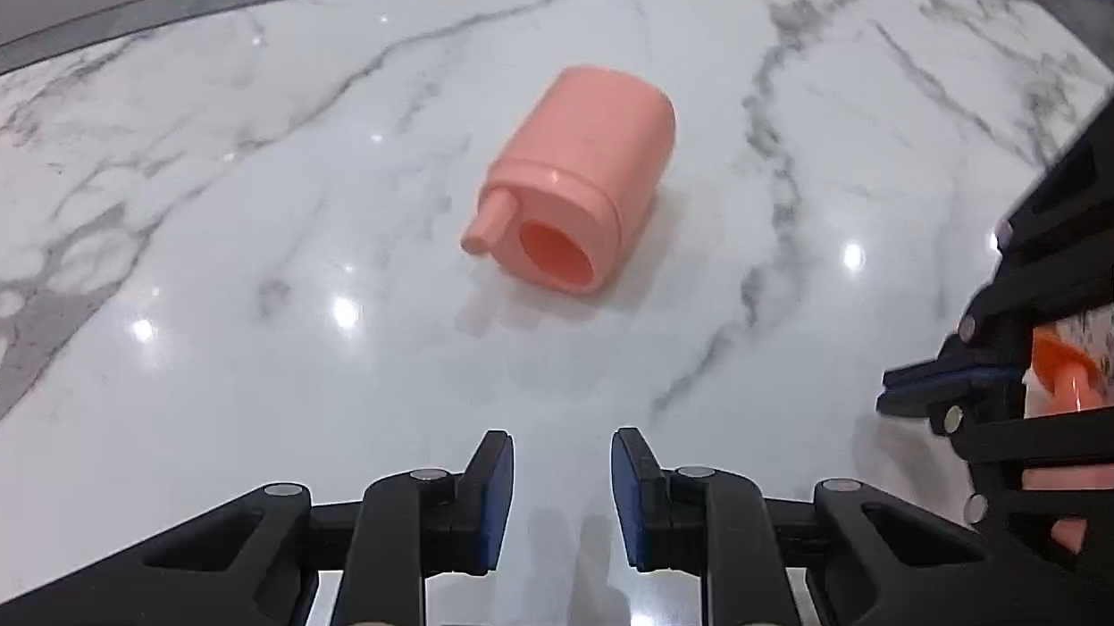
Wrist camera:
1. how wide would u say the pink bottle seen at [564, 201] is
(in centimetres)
It's about 6 centimetres across.
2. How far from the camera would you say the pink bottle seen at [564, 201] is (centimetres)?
The depth is 21 centimetres.
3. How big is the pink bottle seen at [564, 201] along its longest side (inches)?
Maybe 3 inches.
